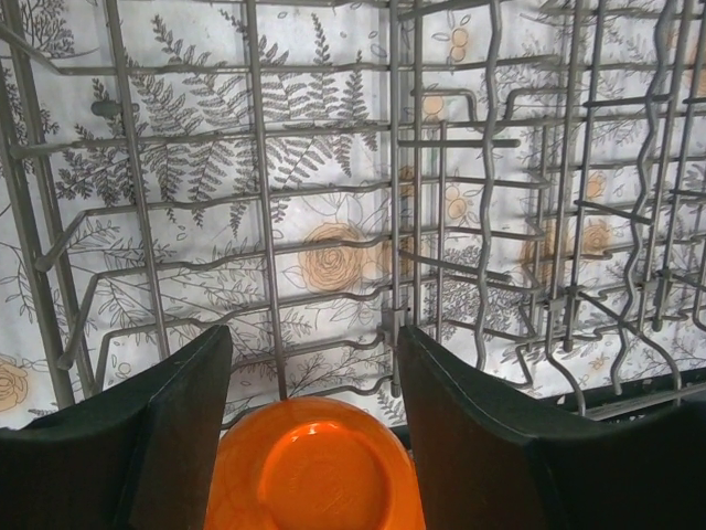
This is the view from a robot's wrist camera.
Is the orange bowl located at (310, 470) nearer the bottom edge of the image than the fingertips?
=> Yes.
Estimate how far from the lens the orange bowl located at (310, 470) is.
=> 18.9 centimetres.
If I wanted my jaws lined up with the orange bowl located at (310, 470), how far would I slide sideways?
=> Left: 0.3 centimetres.
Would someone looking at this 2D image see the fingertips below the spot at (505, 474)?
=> No.
